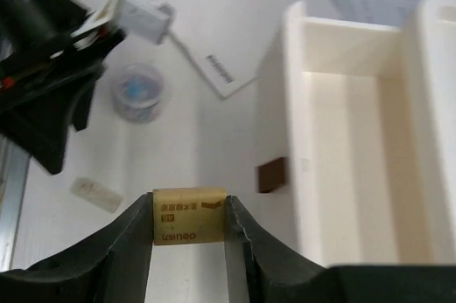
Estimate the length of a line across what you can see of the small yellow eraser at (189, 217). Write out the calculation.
Physical size ≈ 2.4 cm
Endpoints: (188, 187), (190, 242)
Size in the image = sqrt((190 - 188)^2 + (242 - 187)^2) = 55 px
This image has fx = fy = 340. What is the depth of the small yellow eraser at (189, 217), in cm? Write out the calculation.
Distance = focal length * physical size / size in the image = 340 * 2.4 / 55 = 14.8 cm
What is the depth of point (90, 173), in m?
0.42
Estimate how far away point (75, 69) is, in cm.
25.4
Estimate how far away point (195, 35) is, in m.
0.50
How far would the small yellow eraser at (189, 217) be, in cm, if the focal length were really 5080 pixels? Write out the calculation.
Distance = focal length * physical size / size in the image = 5080 * 2.4 / 55 = 221.7 cm
